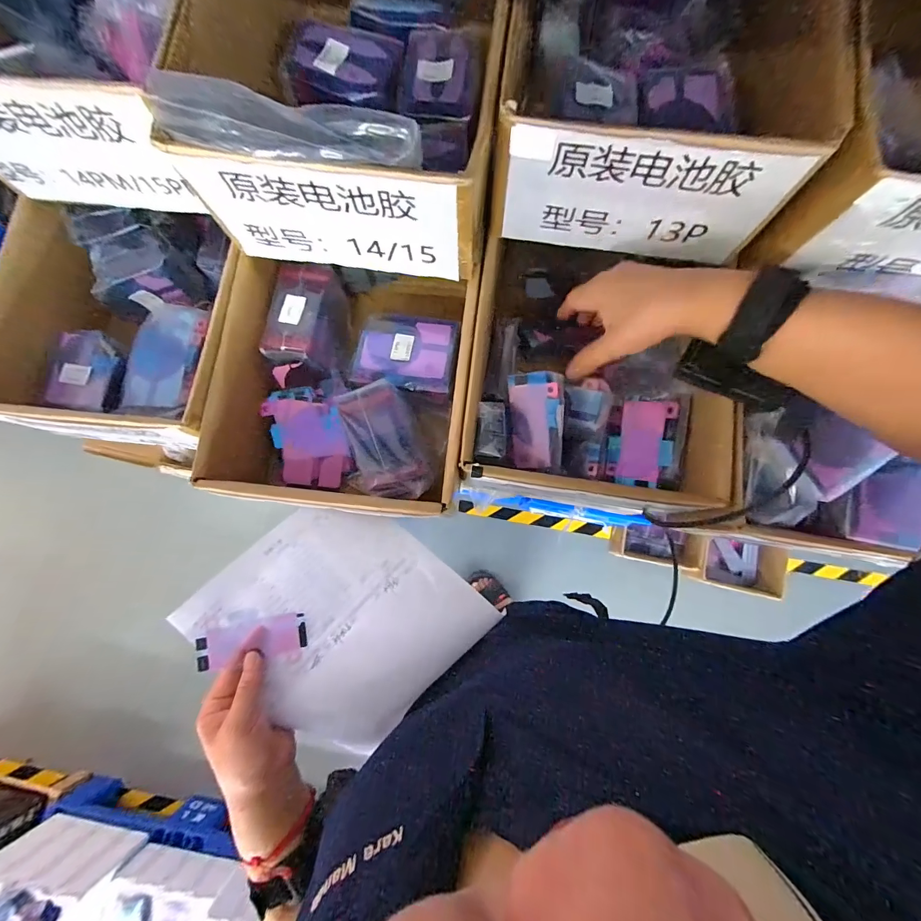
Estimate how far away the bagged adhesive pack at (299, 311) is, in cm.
41.4
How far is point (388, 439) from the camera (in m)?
0.353
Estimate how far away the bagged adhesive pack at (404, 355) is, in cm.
41.0
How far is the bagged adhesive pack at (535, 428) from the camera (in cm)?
37.0
